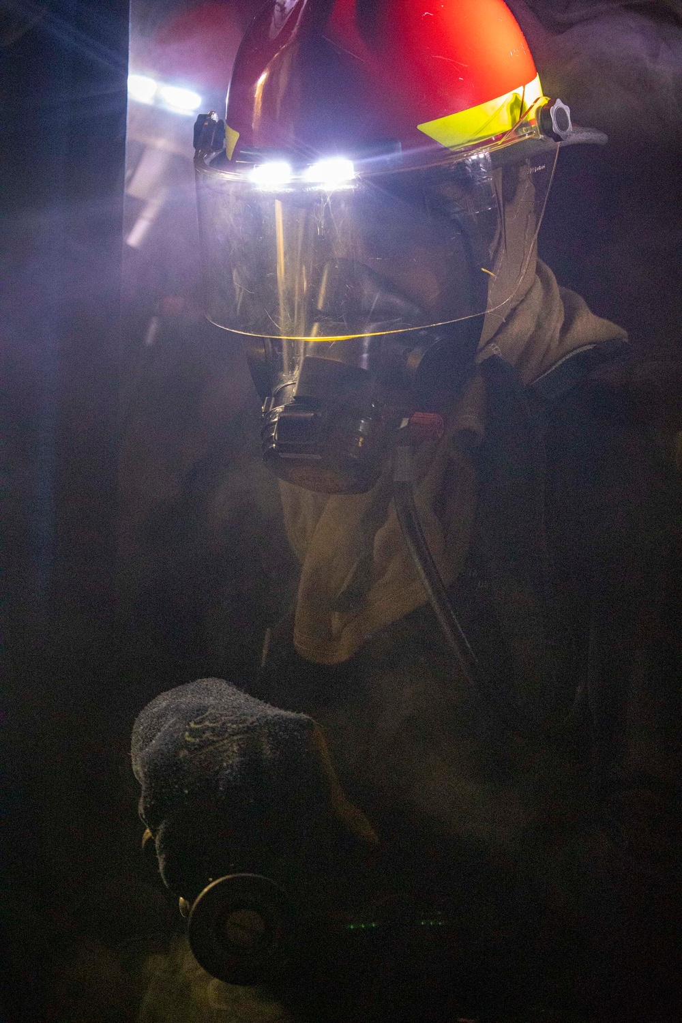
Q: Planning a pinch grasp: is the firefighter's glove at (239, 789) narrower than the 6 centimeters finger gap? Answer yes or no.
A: no
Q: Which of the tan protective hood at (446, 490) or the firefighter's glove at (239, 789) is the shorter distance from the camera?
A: the firefighter's glove
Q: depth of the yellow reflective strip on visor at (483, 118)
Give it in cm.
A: approximately 68.1 centimeters
